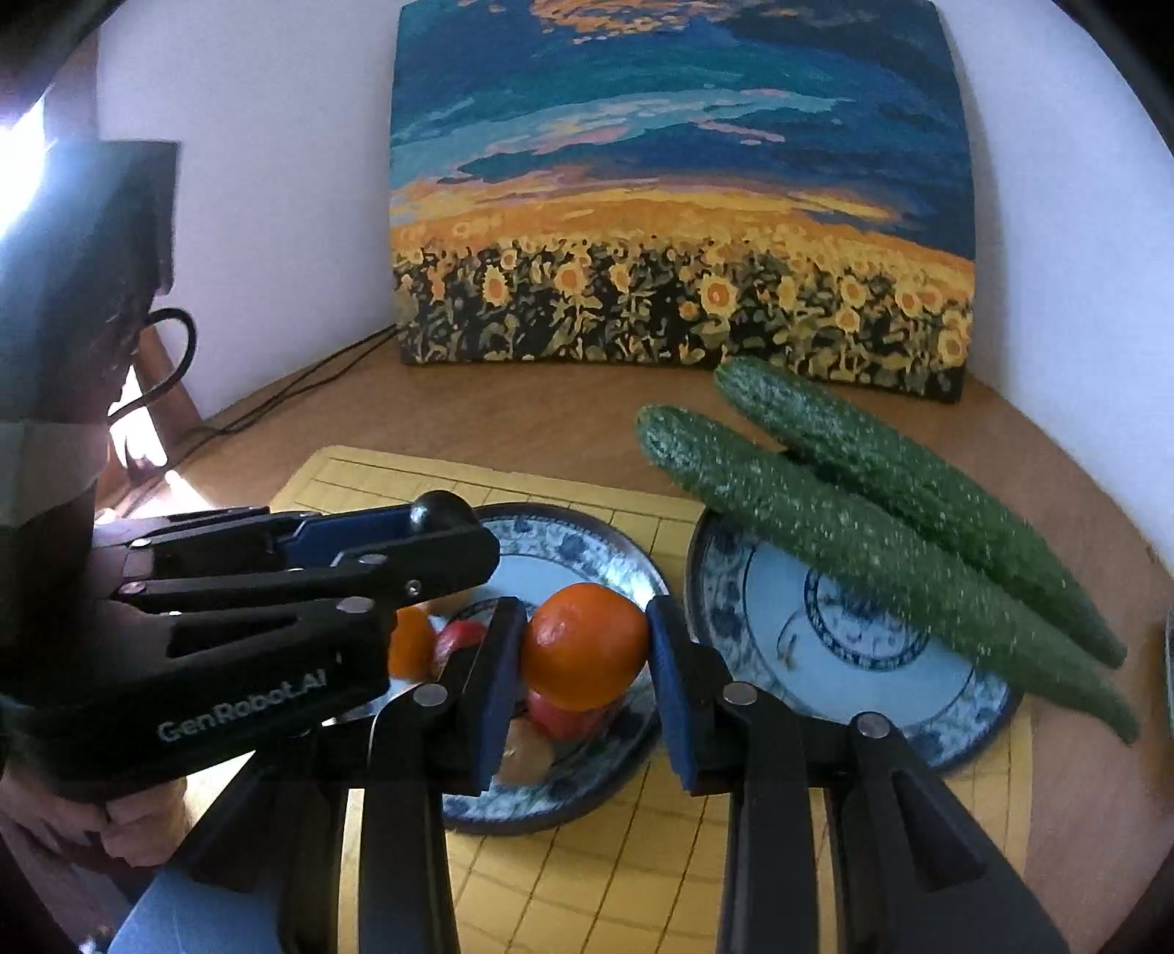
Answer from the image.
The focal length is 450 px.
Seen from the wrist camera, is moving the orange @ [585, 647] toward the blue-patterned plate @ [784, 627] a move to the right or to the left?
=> right
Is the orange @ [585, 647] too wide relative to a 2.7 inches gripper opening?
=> No.
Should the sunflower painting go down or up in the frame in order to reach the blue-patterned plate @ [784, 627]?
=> down
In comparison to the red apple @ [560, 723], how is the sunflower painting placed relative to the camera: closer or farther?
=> farther
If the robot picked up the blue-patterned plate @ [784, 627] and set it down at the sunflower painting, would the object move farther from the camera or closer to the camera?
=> farther
